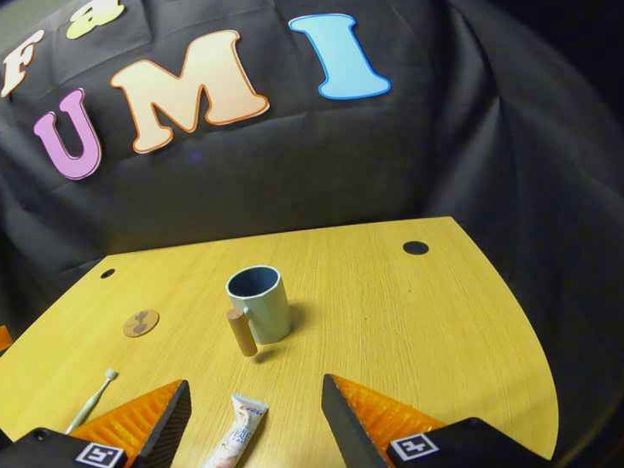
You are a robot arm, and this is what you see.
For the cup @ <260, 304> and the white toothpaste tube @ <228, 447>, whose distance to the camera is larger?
The farther one is the cup.
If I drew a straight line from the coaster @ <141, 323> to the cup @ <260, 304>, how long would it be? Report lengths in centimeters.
Close to 28.9 cm.
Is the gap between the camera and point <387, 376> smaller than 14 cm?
no
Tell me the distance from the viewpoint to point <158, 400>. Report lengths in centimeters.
Close to 9.0 cm.
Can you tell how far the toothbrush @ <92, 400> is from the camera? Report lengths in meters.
That's 0.237 m.
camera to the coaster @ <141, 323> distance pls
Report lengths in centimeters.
Roughly 42.7 cm from the viewpoint.
